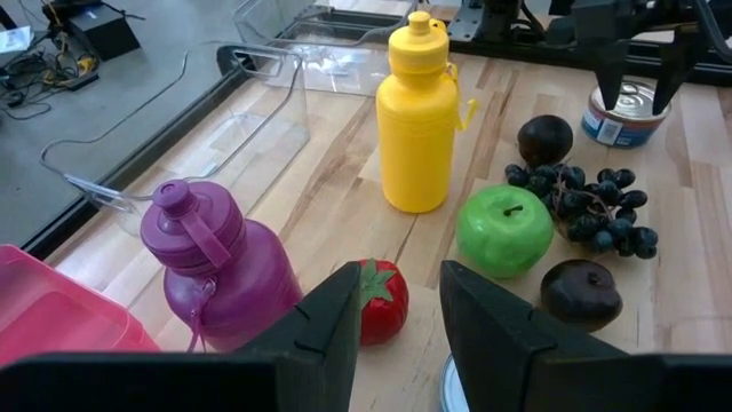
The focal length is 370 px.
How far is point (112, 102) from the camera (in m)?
2.323
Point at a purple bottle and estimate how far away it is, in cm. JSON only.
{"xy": [217, 269], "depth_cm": 18.4}
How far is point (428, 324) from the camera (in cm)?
32.2
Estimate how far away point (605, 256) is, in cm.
34.9
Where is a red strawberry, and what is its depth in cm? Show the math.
Pixel: (381, 300)
Edges: (384, 260), (385, 342)
Size in pixels = √((385 - 384)² + (342 - 260)²) = 82 px
Actual size ≈ 6.3 cm
Depth = focal length × actual size / size in pixels = 370 × 6.3 / 82 = 28.4 cm
